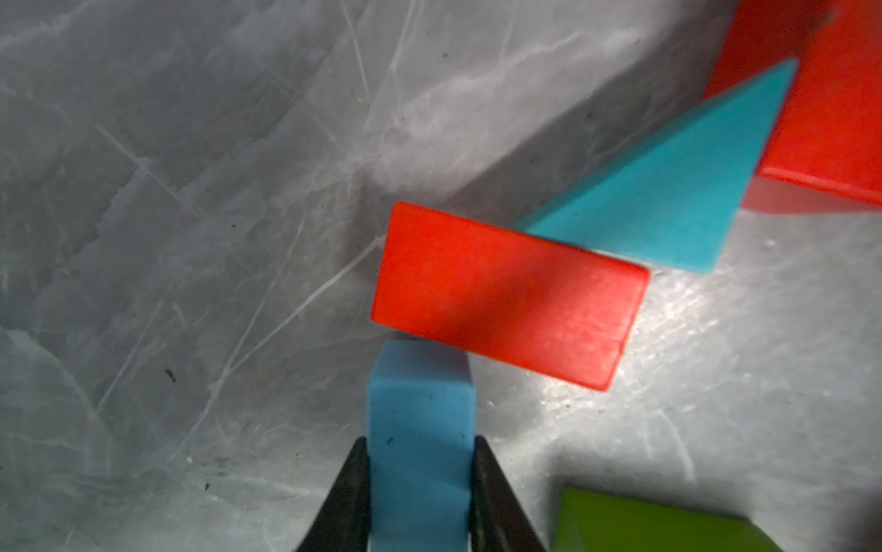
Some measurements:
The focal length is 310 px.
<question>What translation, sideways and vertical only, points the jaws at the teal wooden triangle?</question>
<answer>right: 47 mm, up: 70 mm</answer>
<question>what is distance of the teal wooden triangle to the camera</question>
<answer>66 mm</answer>
